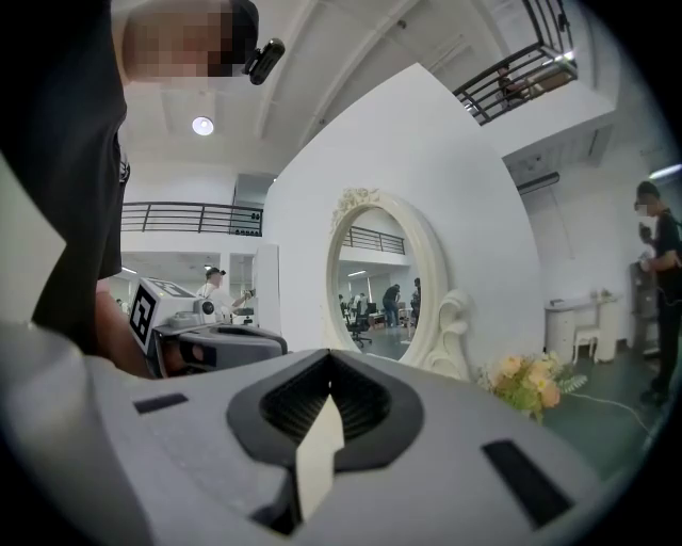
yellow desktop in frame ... No.
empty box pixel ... Not in frame.
